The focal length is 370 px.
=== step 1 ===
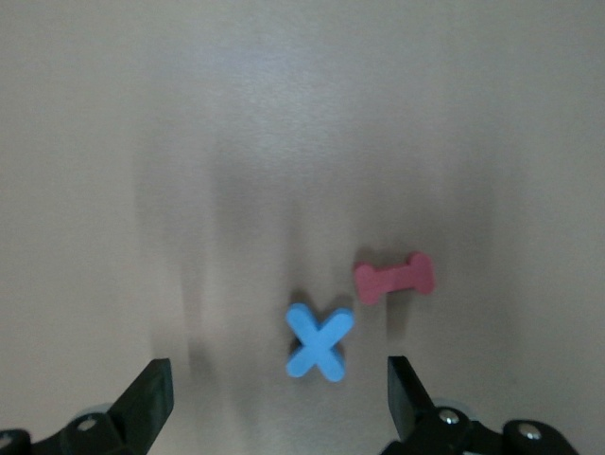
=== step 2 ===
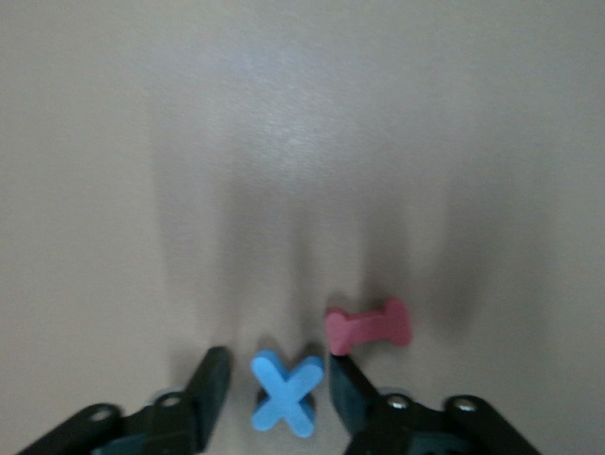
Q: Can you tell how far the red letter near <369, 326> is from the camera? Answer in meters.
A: 0.140 metres or so.
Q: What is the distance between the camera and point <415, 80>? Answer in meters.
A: Around 0.137 metres.
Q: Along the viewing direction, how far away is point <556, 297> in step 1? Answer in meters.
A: It's roughly 0.158 metres from the lens.
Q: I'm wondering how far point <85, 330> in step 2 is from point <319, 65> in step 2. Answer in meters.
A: It's about 0.145 metres.
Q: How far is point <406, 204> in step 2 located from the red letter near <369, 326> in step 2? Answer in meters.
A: Close to 0.049 metres.
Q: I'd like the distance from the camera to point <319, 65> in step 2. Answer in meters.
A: It's 0.138 metres away.
